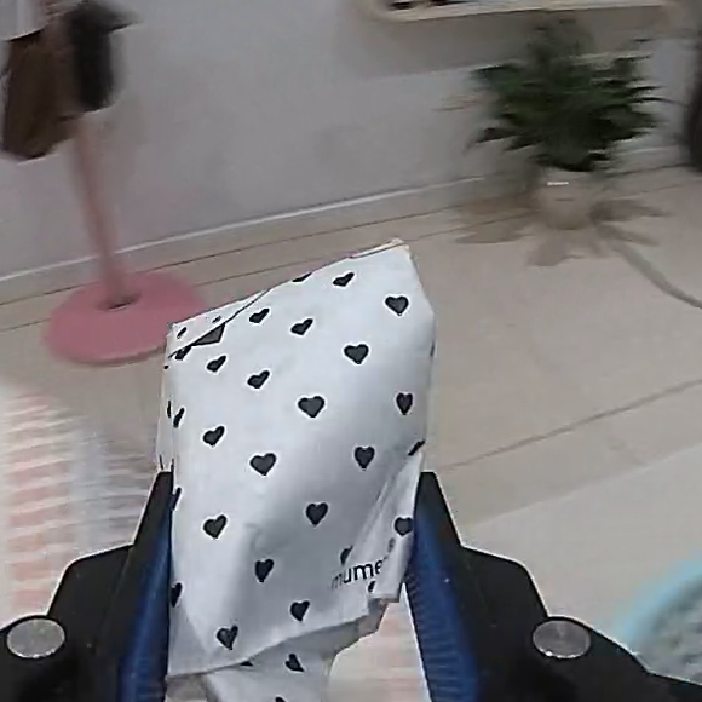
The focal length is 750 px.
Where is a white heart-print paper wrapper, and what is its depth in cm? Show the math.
Location: (292, 392)
Edge pixels: (175, 503), (410, 526)
Apparent size = sqrt((410 - 175)^2 + (526 - 503)^2) = 236 px
Actual size ≈ 3.5 cm
Depth = focal length * actual size / apparent size = 750 * 3.5 / 236 = 11.1 cm
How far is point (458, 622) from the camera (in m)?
0.084
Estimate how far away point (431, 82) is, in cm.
189.5
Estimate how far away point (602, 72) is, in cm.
178.1
